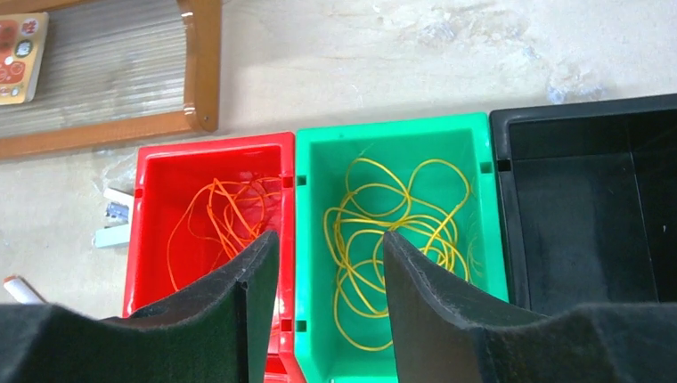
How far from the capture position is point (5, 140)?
1.268ft

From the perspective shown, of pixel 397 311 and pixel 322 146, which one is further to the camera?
pixel 322 146

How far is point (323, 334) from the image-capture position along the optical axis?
0.808 ft

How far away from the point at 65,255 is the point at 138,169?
6.70 inches

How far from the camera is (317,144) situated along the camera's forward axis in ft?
0.828

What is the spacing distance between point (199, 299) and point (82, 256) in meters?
0.356

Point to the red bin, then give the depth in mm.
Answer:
[150, 156], 275 mm

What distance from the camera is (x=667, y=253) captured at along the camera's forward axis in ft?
0.811

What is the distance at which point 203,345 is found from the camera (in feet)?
0.208

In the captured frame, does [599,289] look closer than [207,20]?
Yes

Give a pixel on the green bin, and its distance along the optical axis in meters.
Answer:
(305,139), 0.252 meters

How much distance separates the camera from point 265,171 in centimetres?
29.0

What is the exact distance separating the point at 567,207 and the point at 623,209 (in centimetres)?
3.6

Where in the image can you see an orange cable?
(221, 220)

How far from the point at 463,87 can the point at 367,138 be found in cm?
12.5

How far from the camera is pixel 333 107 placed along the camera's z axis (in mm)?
342

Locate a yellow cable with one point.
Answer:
(395,224)

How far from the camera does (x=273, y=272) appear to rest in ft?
0.434

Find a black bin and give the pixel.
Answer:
[573, 111]

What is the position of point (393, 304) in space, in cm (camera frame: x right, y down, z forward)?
(1.8, 3.6, 12.4)

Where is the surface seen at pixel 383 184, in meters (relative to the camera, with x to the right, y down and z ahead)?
(0.034, -0.005, 0.295)

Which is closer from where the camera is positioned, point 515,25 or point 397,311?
point 397,311
